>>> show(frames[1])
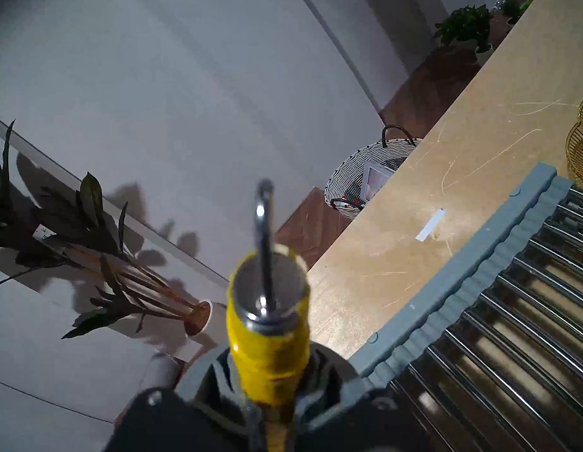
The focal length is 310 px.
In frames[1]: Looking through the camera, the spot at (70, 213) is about 4 feet away.
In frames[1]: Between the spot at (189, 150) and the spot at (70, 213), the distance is 2 feet.
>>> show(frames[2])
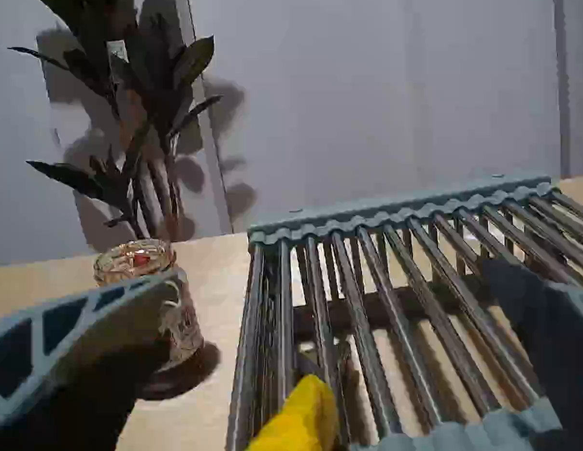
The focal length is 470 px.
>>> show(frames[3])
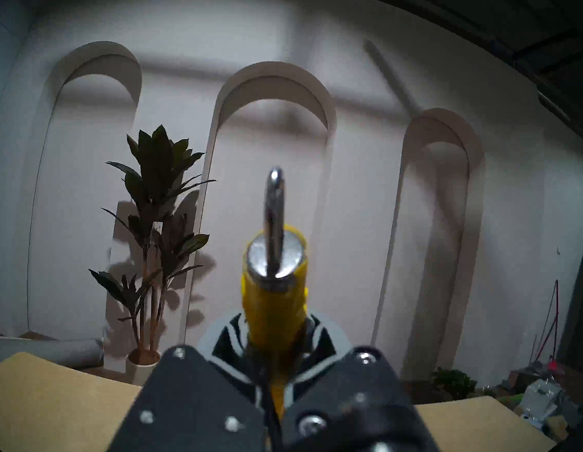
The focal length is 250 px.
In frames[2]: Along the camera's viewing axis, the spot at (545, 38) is 5 feet out.
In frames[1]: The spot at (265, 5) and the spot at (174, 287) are 5 feet apart.
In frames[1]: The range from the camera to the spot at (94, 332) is 5 feet.
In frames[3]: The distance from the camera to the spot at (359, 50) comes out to 6 feet.
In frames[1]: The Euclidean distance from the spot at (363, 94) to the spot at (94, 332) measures 6 feet.
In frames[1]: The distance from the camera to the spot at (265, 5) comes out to 4 feet.
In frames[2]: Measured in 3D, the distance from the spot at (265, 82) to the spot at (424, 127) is 2 feet.
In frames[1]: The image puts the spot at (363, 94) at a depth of 5 feet.
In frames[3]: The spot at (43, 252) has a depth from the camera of 5 feet.
